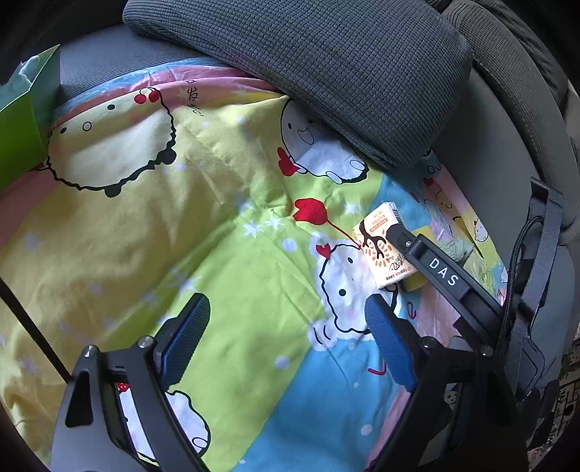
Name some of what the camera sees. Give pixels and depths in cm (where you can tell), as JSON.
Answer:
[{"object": "large grey waffle-knit cushion", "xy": [326, 72], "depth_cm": 22.0}, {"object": "green box", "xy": [21, 119]}]

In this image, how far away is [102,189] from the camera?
0.12m

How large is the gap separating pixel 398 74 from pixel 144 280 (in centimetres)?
34.9

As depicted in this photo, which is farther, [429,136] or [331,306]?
[429,136]

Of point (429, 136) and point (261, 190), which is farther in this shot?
point (429, 136)

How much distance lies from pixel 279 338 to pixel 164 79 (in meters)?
0.30

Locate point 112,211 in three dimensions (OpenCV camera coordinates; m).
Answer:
(-0.127, -0.019, 0.121)

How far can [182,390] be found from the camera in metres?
0.11

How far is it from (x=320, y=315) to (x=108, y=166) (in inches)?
8.34

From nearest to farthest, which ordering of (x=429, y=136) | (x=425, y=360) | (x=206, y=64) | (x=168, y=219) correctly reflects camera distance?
(x=425, y=360) < (x=168, y=219) < (x=206, y=64) < (x=429, y=136)

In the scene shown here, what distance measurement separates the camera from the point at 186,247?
15.9 cm

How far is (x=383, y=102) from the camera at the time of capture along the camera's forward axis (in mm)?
231

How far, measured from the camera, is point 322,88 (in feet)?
0.78

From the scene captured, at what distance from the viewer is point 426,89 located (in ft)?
0.70

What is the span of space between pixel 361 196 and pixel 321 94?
0.14 meters

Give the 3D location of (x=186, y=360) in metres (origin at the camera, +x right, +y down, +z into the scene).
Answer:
(-0.045, 0.053, 0.078)

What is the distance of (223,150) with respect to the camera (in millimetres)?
190

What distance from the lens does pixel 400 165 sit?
316mm
